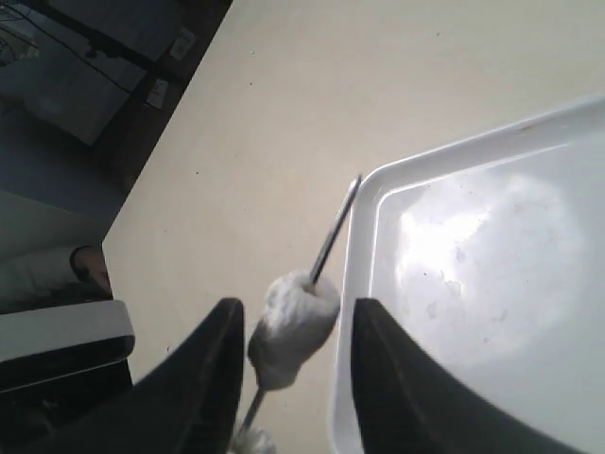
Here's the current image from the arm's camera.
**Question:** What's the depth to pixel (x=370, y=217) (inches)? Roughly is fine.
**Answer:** The depth is 13 inches.

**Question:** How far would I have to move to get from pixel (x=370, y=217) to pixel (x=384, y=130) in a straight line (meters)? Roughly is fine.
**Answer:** Roughly 0.07 meters.

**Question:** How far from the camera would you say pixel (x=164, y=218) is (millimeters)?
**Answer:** Estimated at 662 millimeters.

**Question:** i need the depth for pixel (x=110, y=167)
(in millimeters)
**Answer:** Close to 1869 millimeters.

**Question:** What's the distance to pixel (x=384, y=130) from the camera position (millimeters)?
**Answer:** The depth is 357 millimeters.

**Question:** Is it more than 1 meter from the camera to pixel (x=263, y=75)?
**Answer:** nope

